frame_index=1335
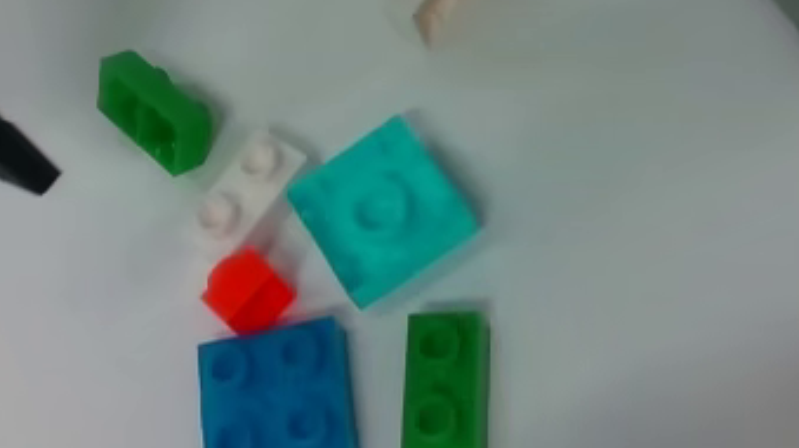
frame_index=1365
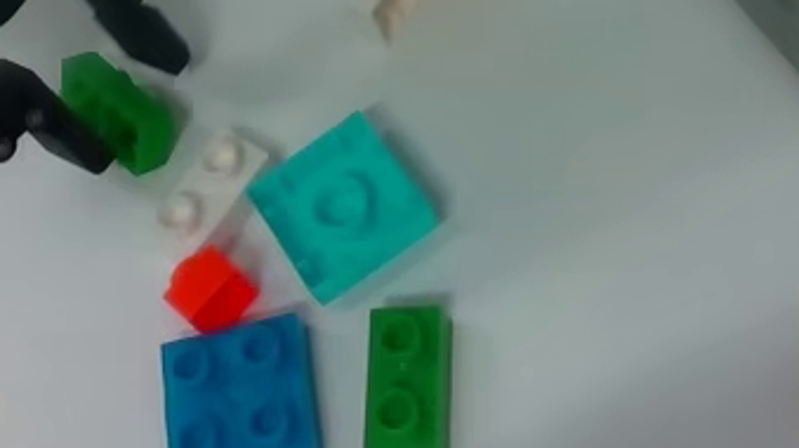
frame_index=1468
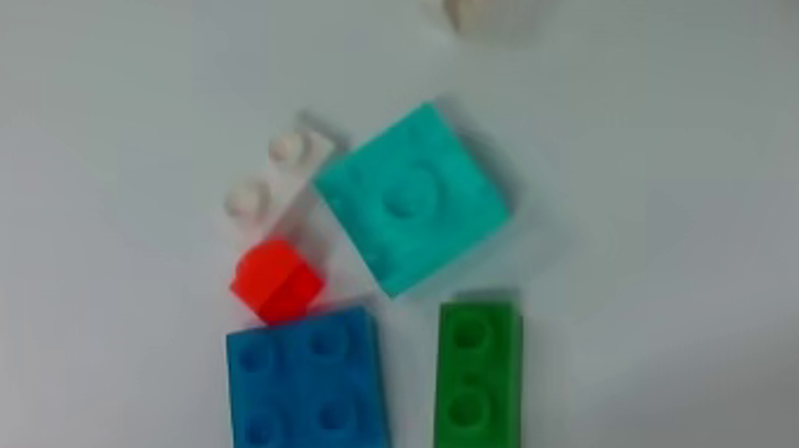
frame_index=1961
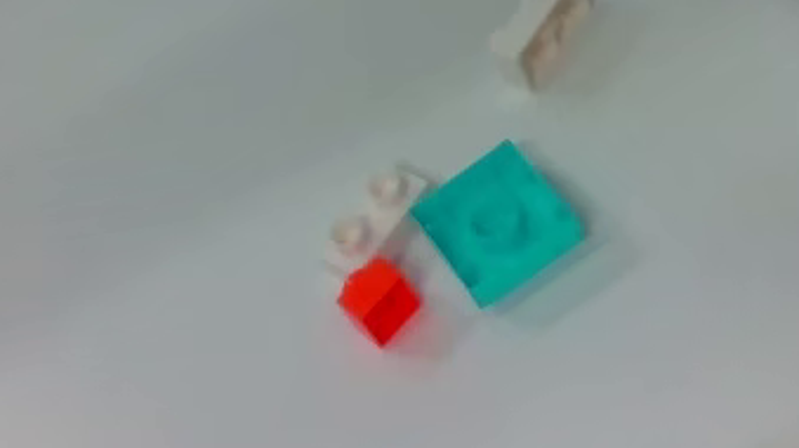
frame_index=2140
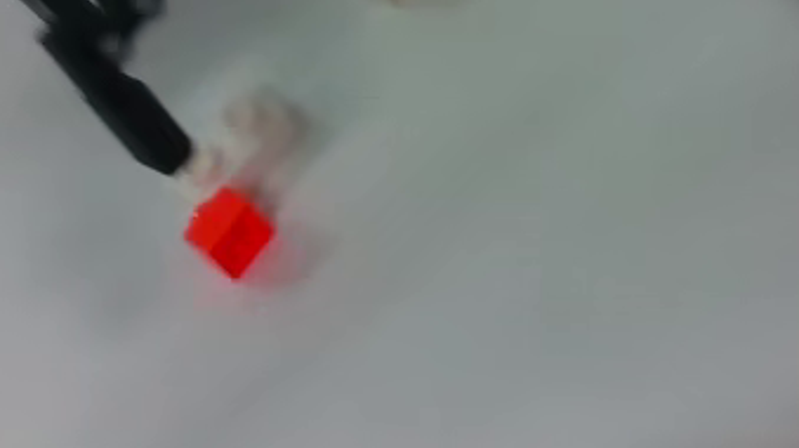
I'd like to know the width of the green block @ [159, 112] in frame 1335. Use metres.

0.018 metres

